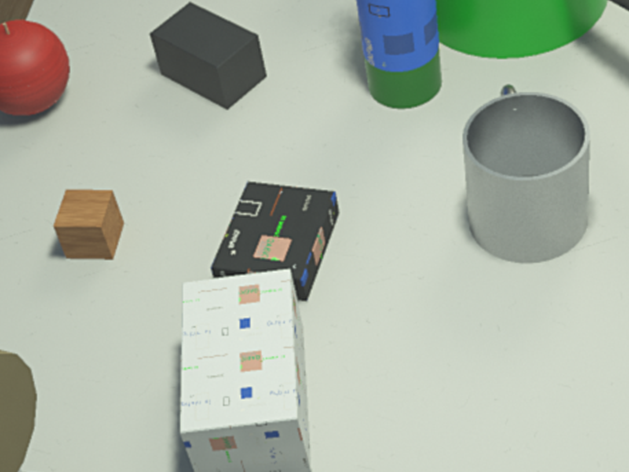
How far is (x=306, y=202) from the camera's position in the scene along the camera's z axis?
1.015 metres

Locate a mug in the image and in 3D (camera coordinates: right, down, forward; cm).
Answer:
[526, 150], at (15.5, -6.2, 101.3)

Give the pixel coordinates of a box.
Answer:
(208, 55)

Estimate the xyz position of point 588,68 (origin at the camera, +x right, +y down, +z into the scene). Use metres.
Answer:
(0.219, -0.134, 1.107)

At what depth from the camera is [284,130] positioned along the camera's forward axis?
43.60 inches

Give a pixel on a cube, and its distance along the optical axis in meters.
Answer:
(88, 224), 1.013 meters

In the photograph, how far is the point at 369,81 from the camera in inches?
43.62

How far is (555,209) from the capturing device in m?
0.943

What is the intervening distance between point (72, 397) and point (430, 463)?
10.11 inches

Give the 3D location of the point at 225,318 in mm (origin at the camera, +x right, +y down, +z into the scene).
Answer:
(-59, 54, 901)

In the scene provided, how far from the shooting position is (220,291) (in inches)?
36.10

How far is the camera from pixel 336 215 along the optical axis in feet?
3.377

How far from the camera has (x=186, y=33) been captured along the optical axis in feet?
3.710

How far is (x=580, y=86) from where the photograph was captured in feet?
3.590
